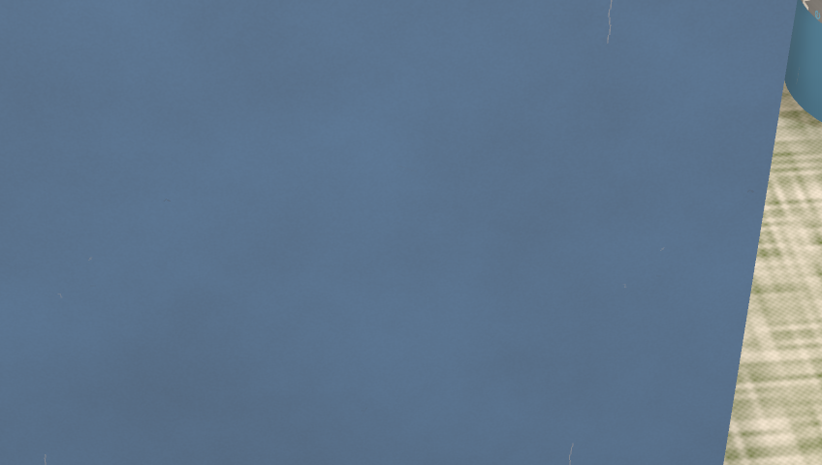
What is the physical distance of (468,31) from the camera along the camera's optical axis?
45.9 cm

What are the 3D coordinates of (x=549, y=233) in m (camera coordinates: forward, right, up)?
(0.498, 0.035, 0.000)

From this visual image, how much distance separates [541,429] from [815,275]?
0.166 m

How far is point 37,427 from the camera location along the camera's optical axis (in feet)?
1.750

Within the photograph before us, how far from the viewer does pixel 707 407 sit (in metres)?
0.539

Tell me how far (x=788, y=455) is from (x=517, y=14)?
0.679ft

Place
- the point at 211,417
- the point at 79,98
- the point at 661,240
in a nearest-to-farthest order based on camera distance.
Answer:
the point at 79,98 → the point at 661,240 → the point at 211,417

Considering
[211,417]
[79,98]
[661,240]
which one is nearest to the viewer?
[79,98]

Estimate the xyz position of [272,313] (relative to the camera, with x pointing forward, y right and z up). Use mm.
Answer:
(511, -36, -21)

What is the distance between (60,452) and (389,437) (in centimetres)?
9.1

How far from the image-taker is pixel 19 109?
1.533ft

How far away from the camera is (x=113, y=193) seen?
48.4 cm

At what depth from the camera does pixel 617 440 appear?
0.546 m

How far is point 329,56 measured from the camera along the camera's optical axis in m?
0.461

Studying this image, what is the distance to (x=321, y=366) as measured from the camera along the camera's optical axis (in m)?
0.524

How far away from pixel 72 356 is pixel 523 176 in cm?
13.1

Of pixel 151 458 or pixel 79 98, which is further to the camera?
pixel 151 458

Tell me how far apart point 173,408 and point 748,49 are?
0.184 metres

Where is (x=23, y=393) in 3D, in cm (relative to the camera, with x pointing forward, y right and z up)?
(52.5, -10.5, -4.4)

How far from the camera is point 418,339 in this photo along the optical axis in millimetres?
519

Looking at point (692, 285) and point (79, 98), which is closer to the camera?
point (79, 98)
